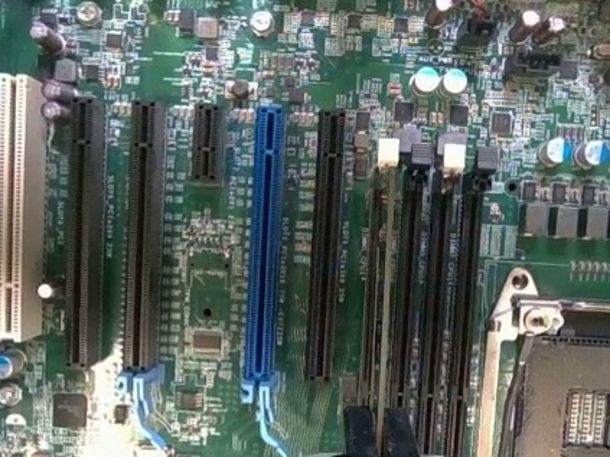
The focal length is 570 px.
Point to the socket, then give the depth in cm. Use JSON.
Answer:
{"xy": [589, 407], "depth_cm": 19.0}

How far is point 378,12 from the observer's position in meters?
0.19

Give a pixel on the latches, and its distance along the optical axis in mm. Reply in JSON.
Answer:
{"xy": [390, 147], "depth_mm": 176}

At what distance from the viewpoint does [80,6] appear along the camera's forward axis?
0.638 ft

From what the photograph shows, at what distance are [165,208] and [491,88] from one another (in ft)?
0.39

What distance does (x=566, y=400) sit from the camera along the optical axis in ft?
0.62

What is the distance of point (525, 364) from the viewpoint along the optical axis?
0.624 feet

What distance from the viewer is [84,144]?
18.6 cm

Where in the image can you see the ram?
(385,290)

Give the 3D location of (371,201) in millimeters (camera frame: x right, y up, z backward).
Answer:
(22, 9, -193)

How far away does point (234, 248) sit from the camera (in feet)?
0.64

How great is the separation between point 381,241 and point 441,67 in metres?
0.06

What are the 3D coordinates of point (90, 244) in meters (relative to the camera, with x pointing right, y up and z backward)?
(-0.070, -0.005, -0.188)

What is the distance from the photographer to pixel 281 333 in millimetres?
194

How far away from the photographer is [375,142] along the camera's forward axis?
19.3cm

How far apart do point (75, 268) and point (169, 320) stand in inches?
1.37
